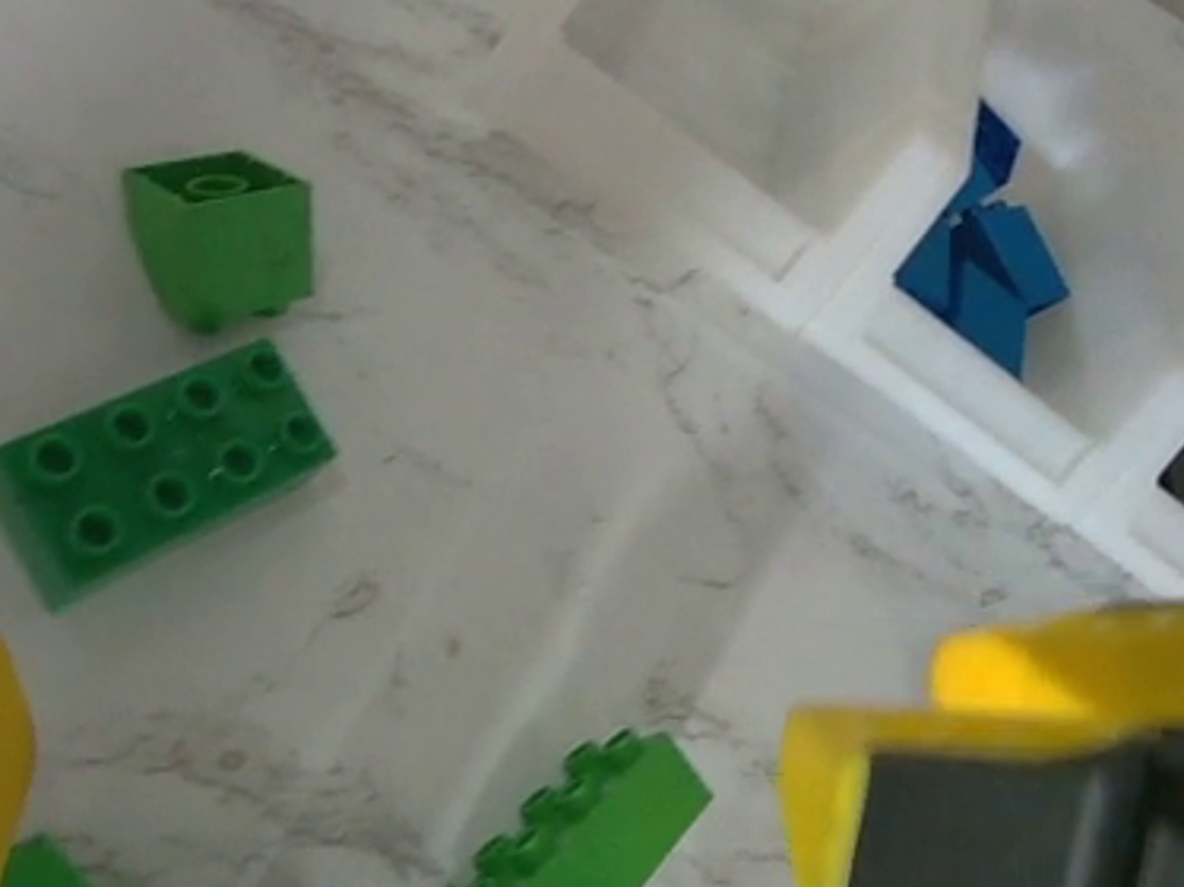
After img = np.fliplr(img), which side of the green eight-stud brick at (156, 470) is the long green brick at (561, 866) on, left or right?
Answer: left
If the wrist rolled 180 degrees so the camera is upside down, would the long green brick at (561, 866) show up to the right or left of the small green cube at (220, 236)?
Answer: left
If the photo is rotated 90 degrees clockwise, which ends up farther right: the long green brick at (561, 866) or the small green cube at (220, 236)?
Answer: the small green cube
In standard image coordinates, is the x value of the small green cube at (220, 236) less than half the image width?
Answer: yes
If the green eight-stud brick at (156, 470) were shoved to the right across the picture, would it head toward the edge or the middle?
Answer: the middle
